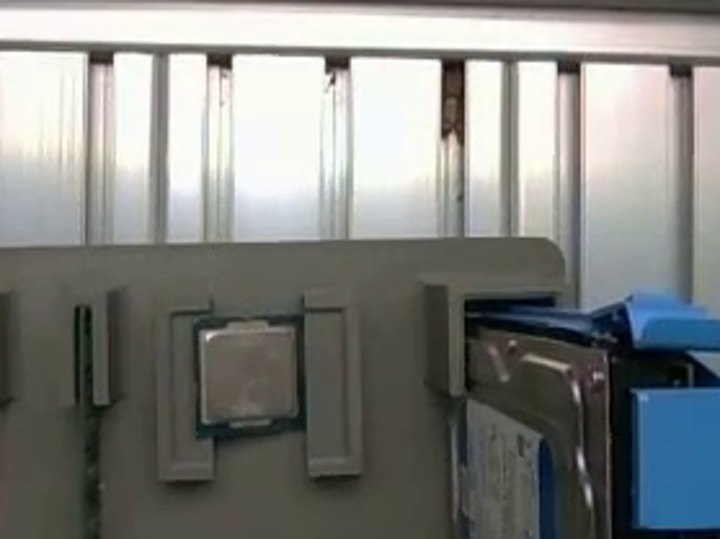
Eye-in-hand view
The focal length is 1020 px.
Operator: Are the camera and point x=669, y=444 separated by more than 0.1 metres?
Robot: Yes
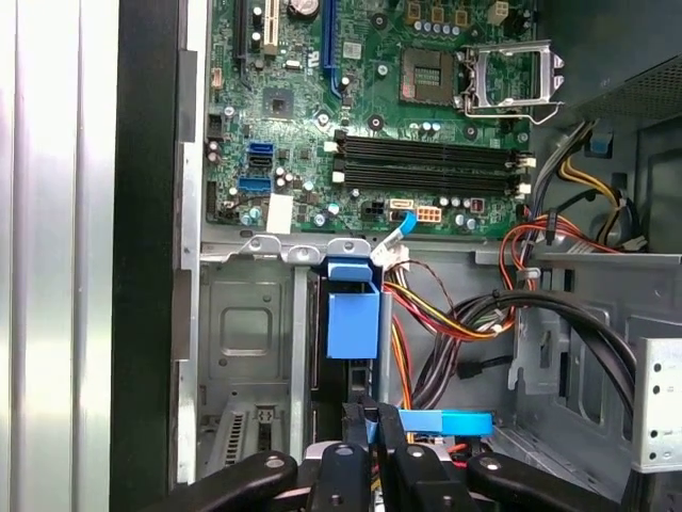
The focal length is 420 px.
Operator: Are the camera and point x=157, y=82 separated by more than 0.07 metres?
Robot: Yes
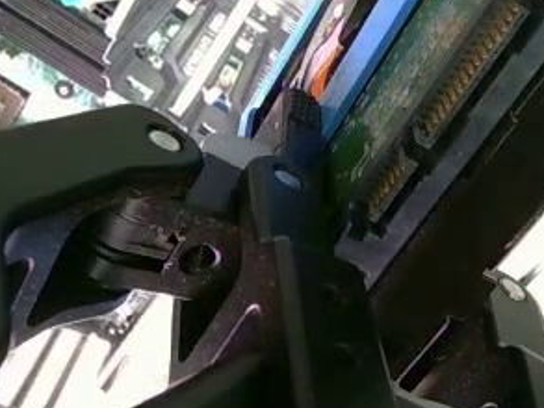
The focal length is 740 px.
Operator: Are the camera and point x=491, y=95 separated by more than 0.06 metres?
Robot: Yes
